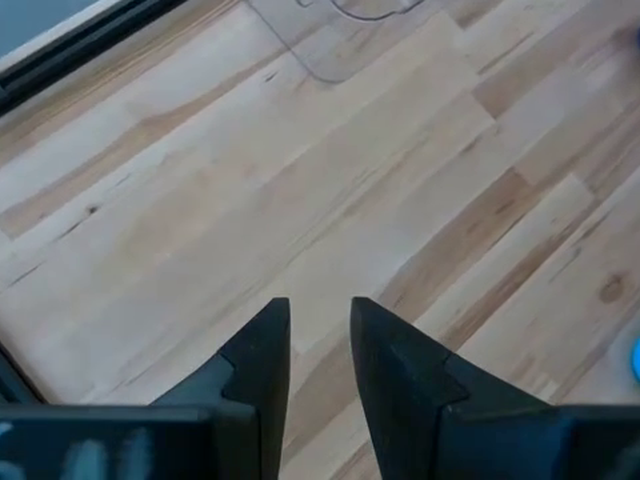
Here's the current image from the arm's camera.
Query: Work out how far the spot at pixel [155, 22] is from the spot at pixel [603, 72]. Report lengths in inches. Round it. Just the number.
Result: 18
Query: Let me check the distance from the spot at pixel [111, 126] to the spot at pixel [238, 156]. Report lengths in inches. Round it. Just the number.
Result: 4
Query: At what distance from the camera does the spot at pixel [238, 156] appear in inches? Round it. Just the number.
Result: 15
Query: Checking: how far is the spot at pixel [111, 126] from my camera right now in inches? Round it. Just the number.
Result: 14
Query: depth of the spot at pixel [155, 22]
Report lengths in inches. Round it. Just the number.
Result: 15
